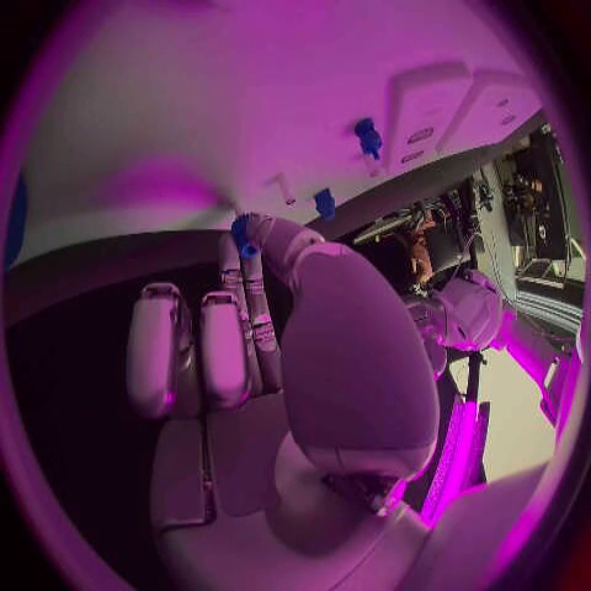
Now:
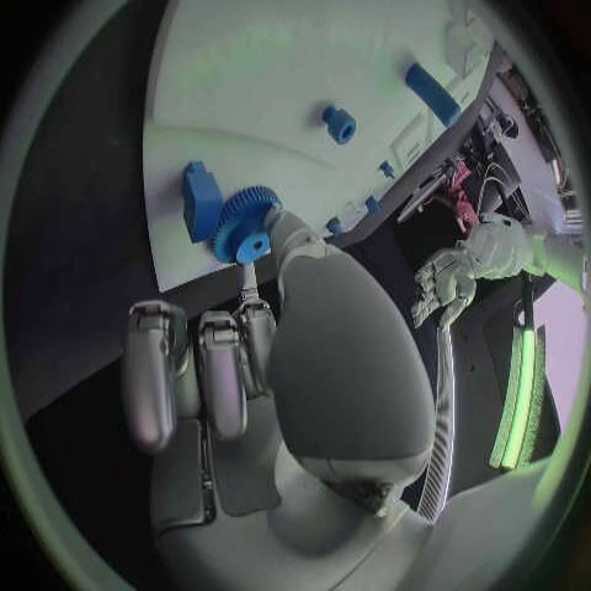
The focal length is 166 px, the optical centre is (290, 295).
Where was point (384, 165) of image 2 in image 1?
[365, 128]
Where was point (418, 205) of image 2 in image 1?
[376, 234]
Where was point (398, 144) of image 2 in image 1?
[408, 87]
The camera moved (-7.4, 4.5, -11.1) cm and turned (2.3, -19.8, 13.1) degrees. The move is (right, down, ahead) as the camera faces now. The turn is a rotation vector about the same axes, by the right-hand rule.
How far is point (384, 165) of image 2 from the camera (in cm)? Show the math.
Match in image 1: (365, 128)
Lens distortion: too large to triangulate
Depth by eye ≈ 17.7 cm
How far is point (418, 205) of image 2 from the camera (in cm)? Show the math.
Match in image 1: (376, 234)
Lens distortion: too large to triangulate
Depth by eye ≈ 118.6 cm
